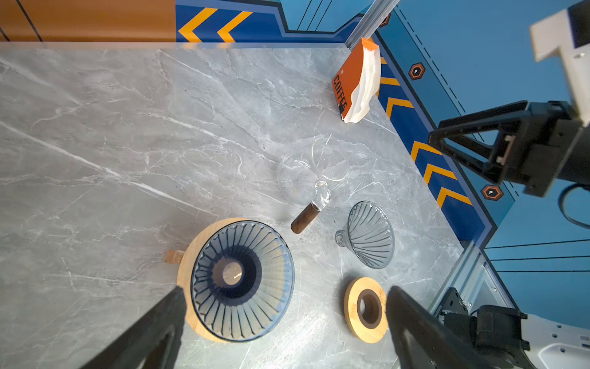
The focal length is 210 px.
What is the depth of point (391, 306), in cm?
9.3
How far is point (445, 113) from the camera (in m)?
0.612
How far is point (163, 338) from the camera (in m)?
0.076
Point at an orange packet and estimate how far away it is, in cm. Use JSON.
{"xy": [349, 78], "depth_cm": 52.8}
